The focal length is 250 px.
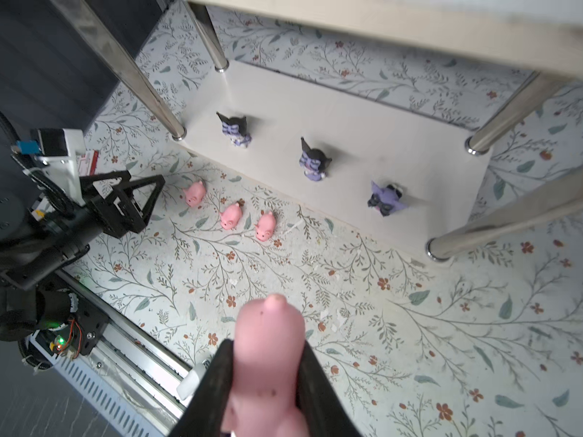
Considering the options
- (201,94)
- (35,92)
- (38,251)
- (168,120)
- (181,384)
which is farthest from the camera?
(35,92)

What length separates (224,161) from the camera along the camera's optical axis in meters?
0.417

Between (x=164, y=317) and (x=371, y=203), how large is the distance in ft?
1.274

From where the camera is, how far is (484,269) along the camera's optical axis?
0.397 meters

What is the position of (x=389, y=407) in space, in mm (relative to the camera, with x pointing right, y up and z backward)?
(132, -244, -360)

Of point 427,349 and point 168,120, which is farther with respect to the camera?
point 168,120

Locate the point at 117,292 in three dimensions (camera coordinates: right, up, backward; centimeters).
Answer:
(-33.5, -13.2, -44.0)

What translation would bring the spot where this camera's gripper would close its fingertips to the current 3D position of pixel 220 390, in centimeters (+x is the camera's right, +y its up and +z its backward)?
(-0.9, 0.4, 2.7)

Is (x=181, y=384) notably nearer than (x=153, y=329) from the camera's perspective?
Yes

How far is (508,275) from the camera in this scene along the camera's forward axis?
1.287 ft

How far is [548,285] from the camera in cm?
38.4

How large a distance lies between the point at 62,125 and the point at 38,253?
515mm

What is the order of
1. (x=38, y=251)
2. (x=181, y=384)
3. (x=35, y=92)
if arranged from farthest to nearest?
(x=35, y=92), (x=181, y=384), (x=38, y=251)

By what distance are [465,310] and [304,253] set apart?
9.52 inches

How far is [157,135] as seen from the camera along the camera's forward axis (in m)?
0.529

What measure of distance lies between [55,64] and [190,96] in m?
0.325

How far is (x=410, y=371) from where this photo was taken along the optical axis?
0.370 metres

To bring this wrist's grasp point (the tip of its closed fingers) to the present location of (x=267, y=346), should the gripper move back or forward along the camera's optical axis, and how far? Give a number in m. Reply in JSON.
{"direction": "back", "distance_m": 0.017}

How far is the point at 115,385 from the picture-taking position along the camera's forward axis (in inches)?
15.52

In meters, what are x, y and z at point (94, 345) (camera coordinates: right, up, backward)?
(-0.360, -0.218, -0.417)

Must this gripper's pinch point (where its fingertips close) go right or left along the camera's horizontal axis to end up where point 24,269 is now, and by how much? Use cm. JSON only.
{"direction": "left", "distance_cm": 29.1}

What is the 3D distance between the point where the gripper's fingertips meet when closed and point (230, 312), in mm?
347

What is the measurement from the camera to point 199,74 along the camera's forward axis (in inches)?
22.17

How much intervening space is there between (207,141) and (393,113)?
0.317 meters

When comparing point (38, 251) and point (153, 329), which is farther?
point (153, 329)

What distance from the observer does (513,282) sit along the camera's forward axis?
389mm

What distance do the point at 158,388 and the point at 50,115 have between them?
0.639 m
